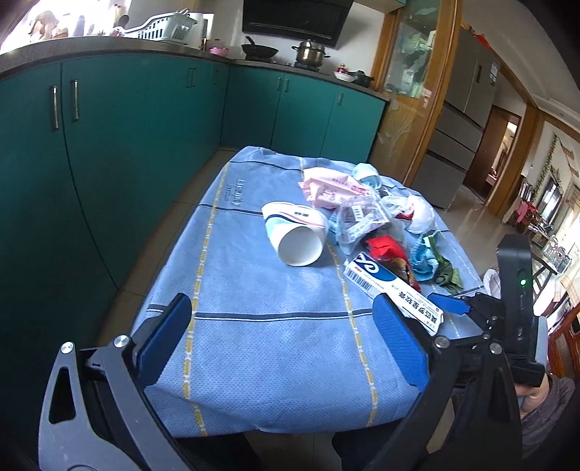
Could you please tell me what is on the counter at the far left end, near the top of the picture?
It is a pale plastic basket or rack with slotted sides.
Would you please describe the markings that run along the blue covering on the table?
It has yellowish lines running lengthwise, along with some darker seam-like lines.
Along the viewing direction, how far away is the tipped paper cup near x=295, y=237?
about 234 millimeters
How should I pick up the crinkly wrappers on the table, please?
Please pinch a raised fold of one wrapper gently and lift it slowly, so that the others aren't dragged along.
